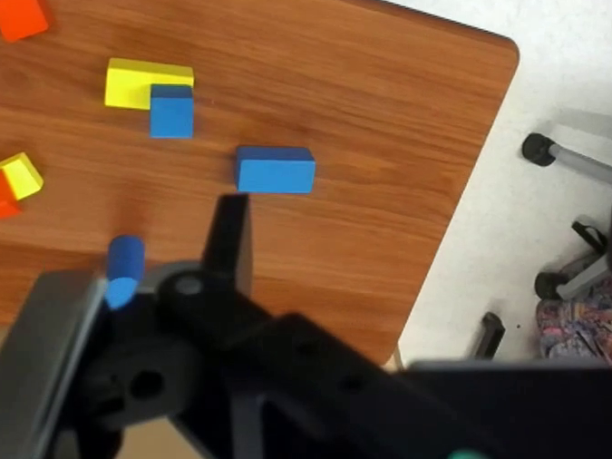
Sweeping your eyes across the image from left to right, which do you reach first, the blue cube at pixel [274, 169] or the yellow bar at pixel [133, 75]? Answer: the yellow bar
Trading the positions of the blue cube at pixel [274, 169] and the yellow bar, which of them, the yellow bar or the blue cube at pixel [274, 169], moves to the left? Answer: the blue cube
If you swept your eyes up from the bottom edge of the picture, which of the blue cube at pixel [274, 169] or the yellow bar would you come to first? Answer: the blue cube
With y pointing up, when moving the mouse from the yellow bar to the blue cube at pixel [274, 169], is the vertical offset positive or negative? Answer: negative
